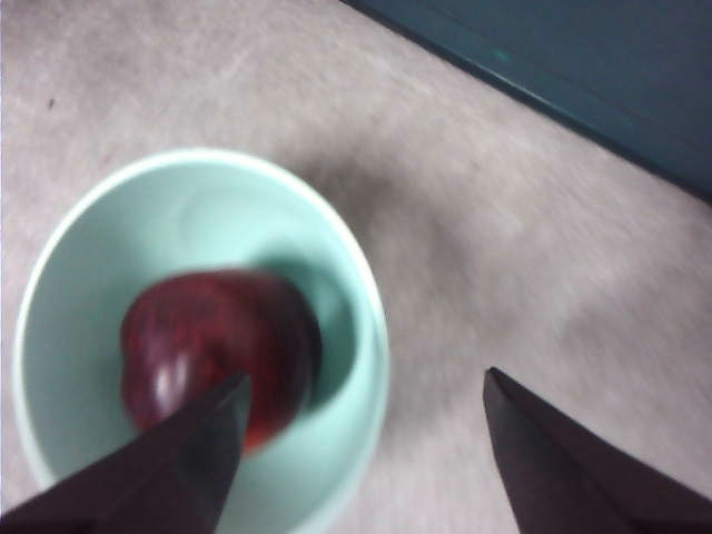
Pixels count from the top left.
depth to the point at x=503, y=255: 18.0 cm
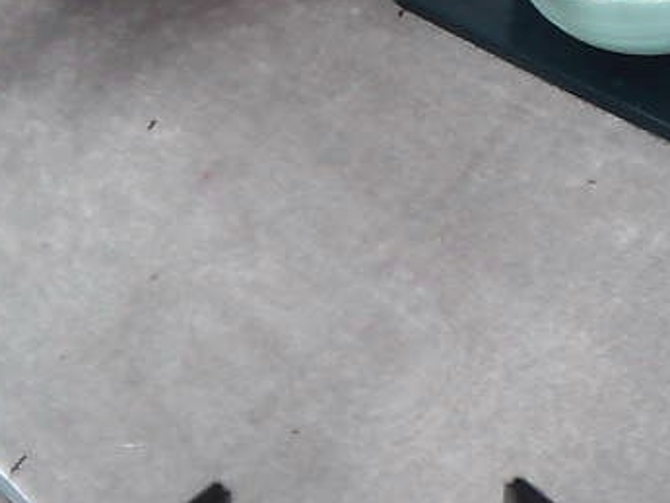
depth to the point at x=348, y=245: 34.5 cm
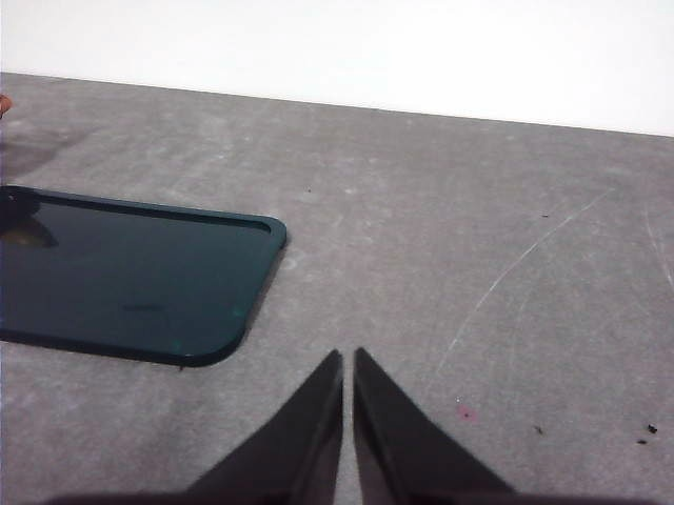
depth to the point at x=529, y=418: 25.1 cm
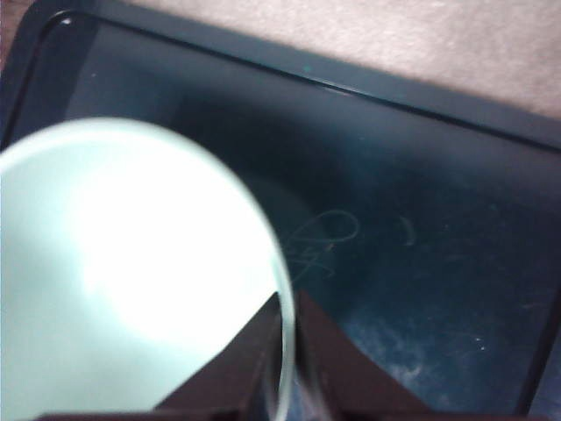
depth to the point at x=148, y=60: 17.6 cm
